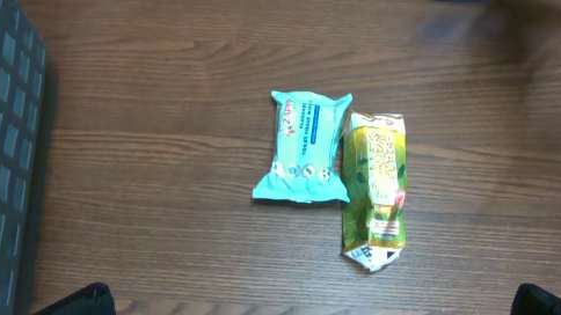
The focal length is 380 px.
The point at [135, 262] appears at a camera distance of 34 cm.
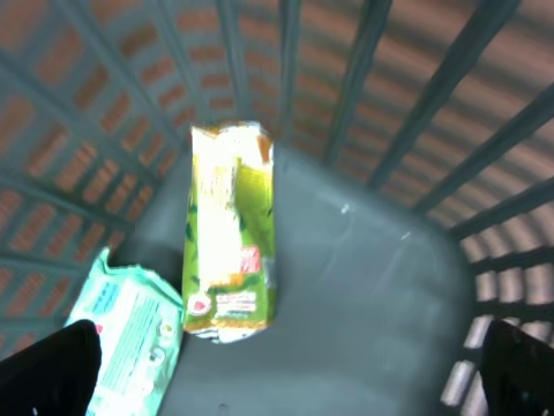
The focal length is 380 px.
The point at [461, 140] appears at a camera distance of 17 cm.
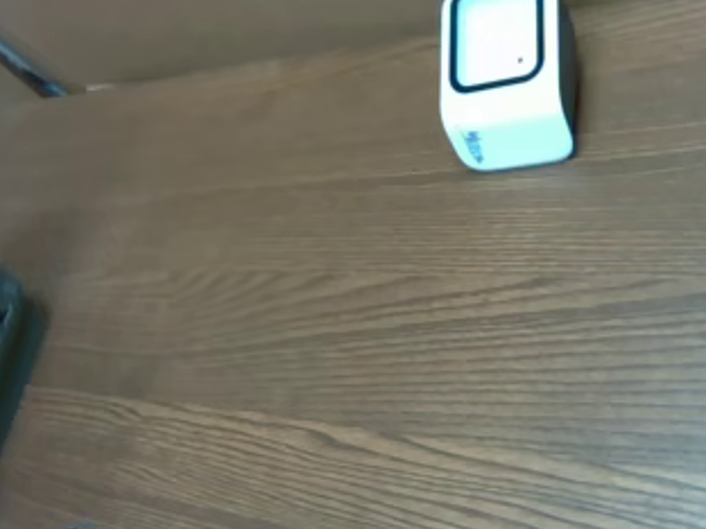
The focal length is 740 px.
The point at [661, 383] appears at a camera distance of 40 cm.
